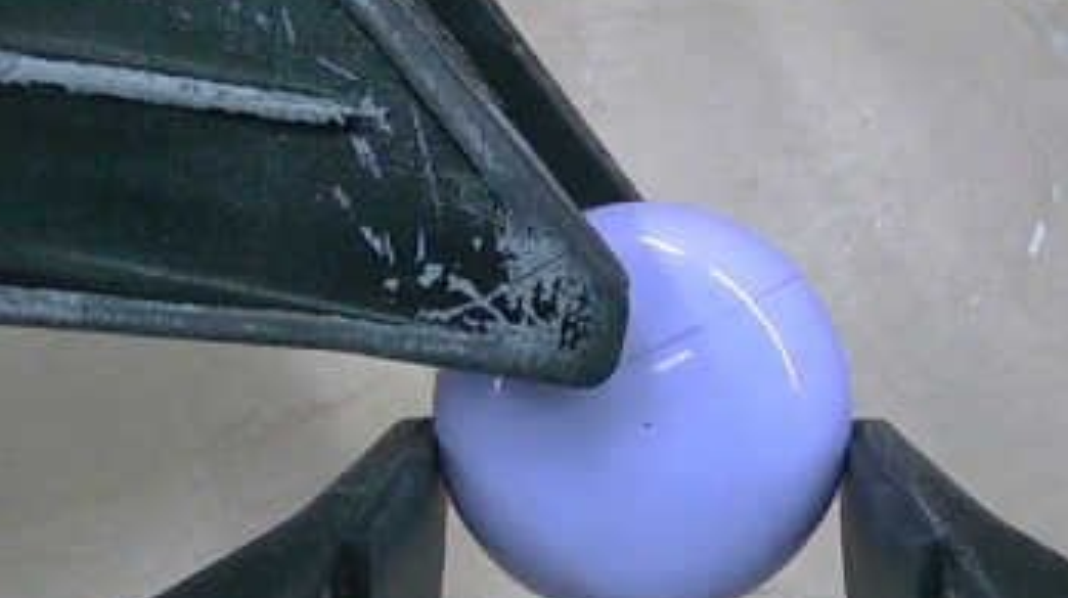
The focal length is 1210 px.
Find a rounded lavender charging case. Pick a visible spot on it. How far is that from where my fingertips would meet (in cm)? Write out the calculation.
Where the fingertips would meet: pixel (646, 445), depth ≈ 15.0 cm
Rounded lavender charging case: pixel (646, 498), depth ≈ 13.4 cm
Forward = object depth - fingertip depth = 13.4 - 15.0 = -1.6 cm
Right of the fingertips ≈ 0.0 cm
Down from the fingertips ≈ 0.4 cm
Distance = √(forward² + right² + down²) = √((-1.6)² + 0.0² + 0.4²) = 1.6 cm
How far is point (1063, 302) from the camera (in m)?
0.292
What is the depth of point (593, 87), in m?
0.314
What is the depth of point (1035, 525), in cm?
27.5
